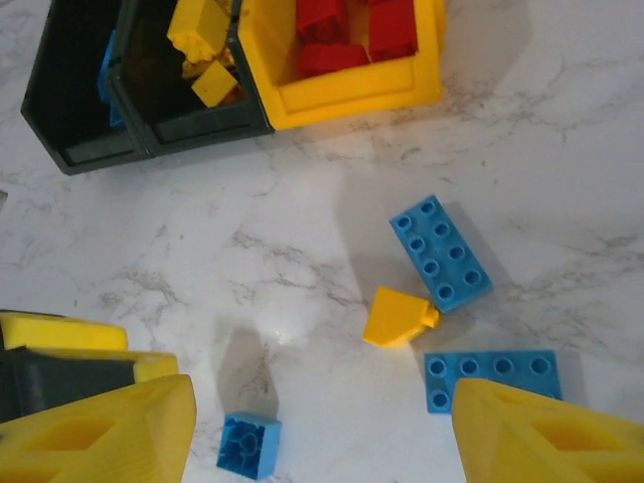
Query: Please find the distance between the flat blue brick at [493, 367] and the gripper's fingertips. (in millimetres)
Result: 135
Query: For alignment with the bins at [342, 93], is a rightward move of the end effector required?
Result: Yes.
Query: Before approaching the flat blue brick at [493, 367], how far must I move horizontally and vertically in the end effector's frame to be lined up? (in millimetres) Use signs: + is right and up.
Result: 84, -65
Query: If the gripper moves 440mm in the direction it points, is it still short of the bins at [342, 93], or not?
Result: No.
